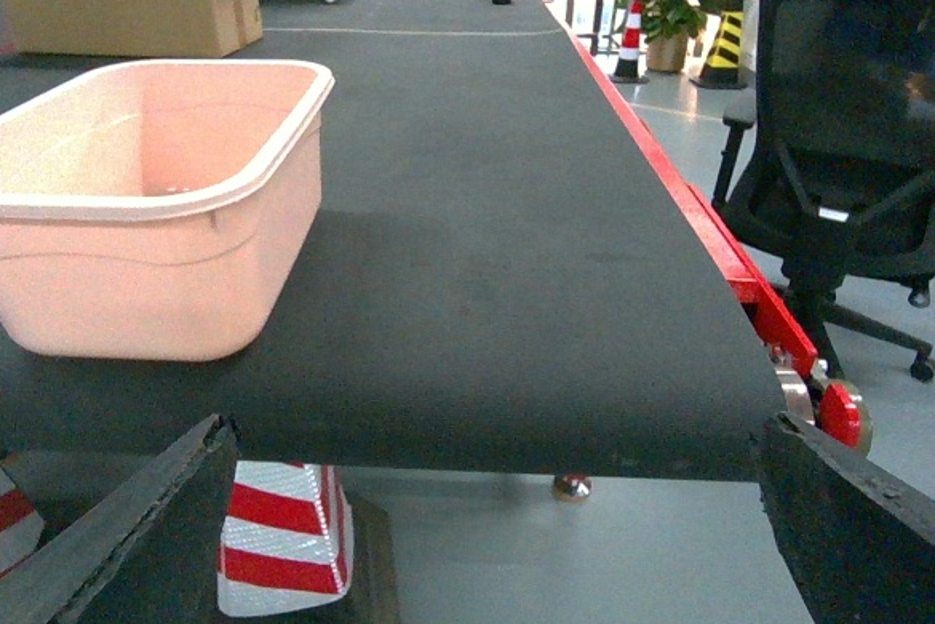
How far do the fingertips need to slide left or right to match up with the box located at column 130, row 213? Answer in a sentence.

The sideways correction needed to align the end effector with the box located at column 130, row 213 is 19.0 centimeters to the left.

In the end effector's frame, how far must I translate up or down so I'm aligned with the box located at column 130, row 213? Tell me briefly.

You'd move 7.8 centimeters down.

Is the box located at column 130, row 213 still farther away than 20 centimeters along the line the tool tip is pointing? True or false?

True.

